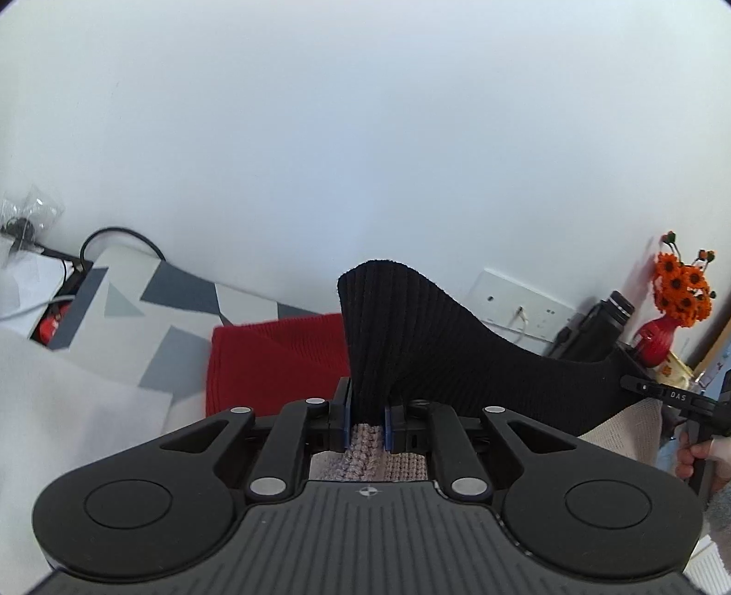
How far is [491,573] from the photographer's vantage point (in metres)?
0.04

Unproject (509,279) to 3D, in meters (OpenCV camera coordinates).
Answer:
(0.238, -0.030, 0.538)

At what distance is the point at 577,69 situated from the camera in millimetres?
365

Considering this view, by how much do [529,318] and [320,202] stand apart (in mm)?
429

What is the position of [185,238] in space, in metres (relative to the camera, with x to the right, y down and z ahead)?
(-0.237, -0.078, 0.405)

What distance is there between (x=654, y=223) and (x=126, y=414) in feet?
3.06

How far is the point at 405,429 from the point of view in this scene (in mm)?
100

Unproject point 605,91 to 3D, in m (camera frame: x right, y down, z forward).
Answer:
(0.391, -0.340, 0.387)

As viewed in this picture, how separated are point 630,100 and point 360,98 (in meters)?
0.48

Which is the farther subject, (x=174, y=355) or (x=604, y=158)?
(x=604, y=158)

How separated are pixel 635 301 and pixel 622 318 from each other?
0.622ft

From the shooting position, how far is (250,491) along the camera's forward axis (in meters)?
0.06

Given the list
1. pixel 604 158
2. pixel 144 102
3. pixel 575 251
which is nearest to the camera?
pixel 144 102

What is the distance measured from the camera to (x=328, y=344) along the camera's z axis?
41.8cm

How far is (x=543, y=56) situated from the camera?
1.160ft

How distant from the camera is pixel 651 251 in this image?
58.0 centimetres

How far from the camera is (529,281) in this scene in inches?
21.56

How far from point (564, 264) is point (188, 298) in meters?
0.60

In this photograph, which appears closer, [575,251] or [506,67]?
[506,67]

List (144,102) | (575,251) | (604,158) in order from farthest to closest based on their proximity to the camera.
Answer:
(575,251) > (604,158) > (144,102)

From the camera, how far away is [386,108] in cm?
37.5

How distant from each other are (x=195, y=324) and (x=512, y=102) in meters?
0.50

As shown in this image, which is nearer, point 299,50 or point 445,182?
point 299,50
